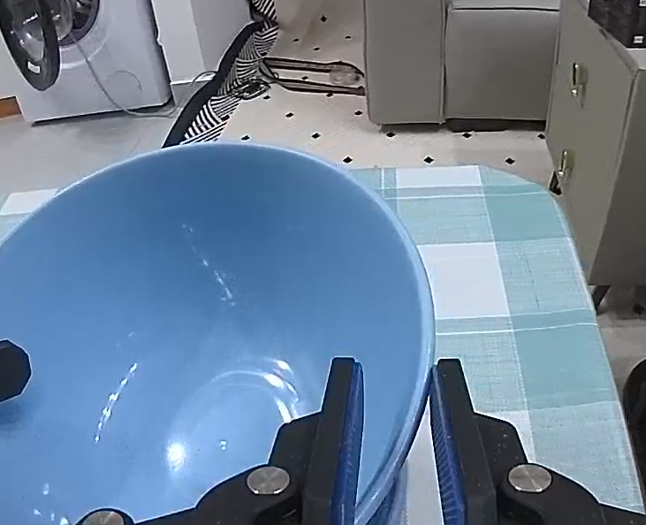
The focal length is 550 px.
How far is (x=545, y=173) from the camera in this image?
1.171m

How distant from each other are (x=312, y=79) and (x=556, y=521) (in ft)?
5.567

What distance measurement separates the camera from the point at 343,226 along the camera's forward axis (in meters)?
0.174

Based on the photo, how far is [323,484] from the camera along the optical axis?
0.081 m

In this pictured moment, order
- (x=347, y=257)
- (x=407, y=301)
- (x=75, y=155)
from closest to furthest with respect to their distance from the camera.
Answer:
(x=407, y=301) → (x=347, y=257) → (x=75, y=155)

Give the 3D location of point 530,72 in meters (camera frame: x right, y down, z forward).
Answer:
(0.477, -0.444, 1.142)

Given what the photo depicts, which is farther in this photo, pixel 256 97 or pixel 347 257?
pixel 256 97

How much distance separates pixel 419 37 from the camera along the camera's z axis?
115.3 centimetres

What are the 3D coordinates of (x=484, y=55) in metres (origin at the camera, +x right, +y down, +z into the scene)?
(0.364, -0.478, 1.141)

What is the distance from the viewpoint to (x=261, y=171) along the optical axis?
0.191 m

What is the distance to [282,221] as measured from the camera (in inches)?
7.61

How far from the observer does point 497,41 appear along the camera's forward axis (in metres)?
1.103

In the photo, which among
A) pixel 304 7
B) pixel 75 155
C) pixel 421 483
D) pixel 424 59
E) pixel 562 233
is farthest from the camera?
pixel 304 7

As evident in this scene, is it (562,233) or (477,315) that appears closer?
(477,315)

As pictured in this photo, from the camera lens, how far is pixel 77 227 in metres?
0.196

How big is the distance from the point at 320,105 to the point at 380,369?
1.446 metres

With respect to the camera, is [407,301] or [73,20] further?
[73,20]

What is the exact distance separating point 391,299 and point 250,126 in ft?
4.592

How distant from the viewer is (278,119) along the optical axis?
4.885ft

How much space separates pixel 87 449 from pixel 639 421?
2.515 feet

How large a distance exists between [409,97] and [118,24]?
0.907 metres

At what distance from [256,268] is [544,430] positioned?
20.8 centimetres

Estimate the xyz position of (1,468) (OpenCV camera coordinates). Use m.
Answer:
(-0.113, 0.071, 0.154)
